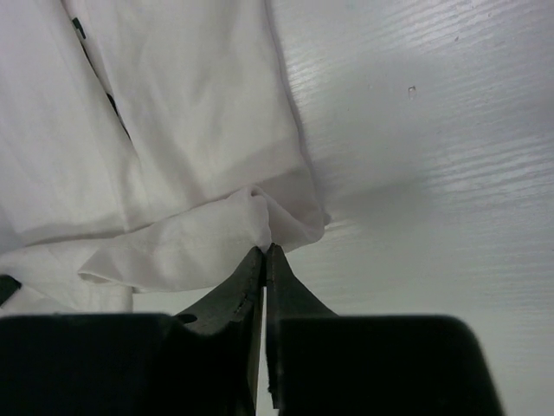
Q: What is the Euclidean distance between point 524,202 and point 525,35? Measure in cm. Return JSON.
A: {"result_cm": 6.9}
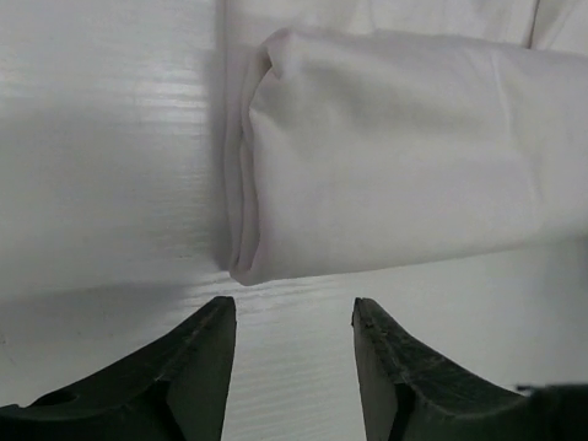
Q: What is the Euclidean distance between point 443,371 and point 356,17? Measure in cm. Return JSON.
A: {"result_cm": 15.1}
